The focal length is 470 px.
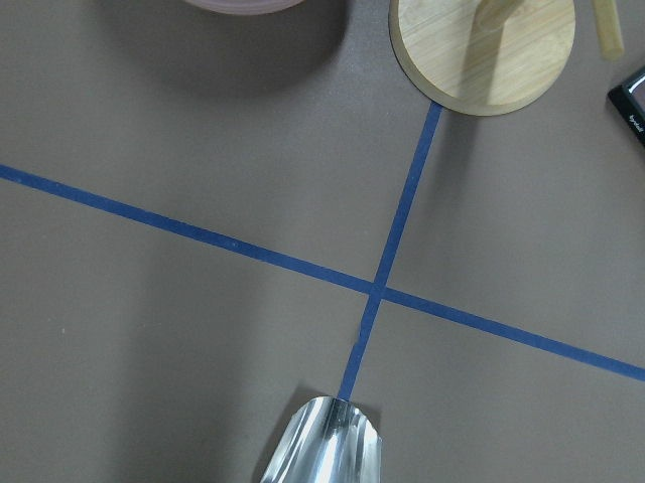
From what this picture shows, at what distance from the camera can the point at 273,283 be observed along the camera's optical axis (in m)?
0.363

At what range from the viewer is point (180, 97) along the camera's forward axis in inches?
14.29

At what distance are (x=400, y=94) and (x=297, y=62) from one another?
86mm

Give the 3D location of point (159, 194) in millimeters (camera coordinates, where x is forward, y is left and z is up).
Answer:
(360, 127, 35)

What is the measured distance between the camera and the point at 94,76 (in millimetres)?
359

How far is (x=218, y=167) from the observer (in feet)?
1.191

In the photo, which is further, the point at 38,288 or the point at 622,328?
the point at 622,328

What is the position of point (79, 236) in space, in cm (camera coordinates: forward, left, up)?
(35.5, 18.7, 0.2)

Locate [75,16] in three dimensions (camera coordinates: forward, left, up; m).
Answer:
(0.360, 0.193, 0.174)

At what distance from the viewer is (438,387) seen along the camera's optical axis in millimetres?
368

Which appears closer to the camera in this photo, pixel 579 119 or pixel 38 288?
pixel 38 288

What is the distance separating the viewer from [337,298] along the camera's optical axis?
0.366 metres

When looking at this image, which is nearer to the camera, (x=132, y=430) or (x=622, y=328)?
(x=132, y=430)

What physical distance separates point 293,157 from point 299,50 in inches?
3.36

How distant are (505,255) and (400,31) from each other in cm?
19.5

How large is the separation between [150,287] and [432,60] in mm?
281

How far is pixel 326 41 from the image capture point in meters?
0.371

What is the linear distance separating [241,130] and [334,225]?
104 millimetres

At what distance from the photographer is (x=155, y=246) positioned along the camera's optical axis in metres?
0.359

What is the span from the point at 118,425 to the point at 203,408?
0.212 feet

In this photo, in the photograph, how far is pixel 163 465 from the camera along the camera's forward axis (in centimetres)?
35.4
